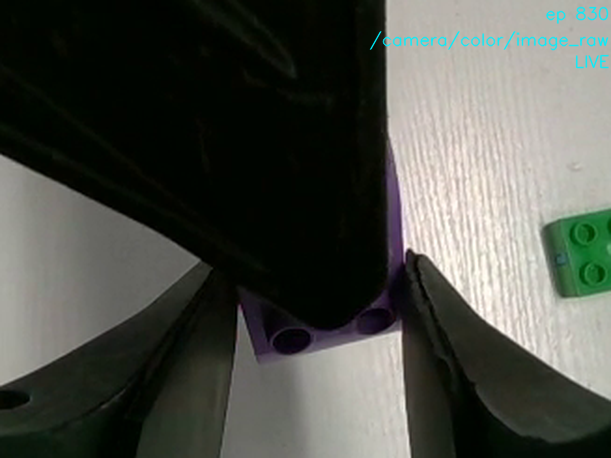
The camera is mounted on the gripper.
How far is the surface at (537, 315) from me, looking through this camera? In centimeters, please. 29.8
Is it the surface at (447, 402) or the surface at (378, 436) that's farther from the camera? surface at (378, 436)
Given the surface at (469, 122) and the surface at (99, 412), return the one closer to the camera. surface at (99, 412)
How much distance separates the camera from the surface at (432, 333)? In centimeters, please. 10.1
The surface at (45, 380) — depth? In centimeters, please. 8.6
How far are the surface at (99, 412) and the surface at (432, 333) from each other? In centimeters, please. 4.7
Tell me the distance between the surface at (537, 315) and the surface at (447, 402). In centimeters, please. 23.1
